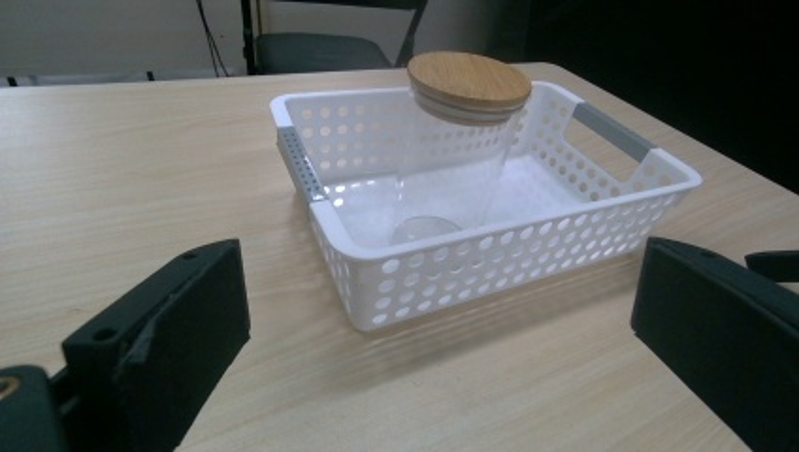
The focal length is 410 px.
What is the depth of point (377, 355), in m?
0.228
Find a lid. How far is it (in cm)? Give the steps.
Pixel: (473, 89)
Opposite edges: (411, 80), (527, 94)
Size in the image = sqrt((527 - 411)**2 + (94 - 80)**2) = 117 px
Actual size ~ 5.9 cm
Distance from the camera = focal length * actual size / size in the image = 410 * 5.9 / 117 = 20.7 cm
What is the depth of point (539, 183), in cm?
38.3
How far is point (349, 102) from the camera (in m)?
0.312
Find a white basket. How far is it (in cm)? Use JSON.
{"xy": [573, 217], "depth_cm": 23.3}
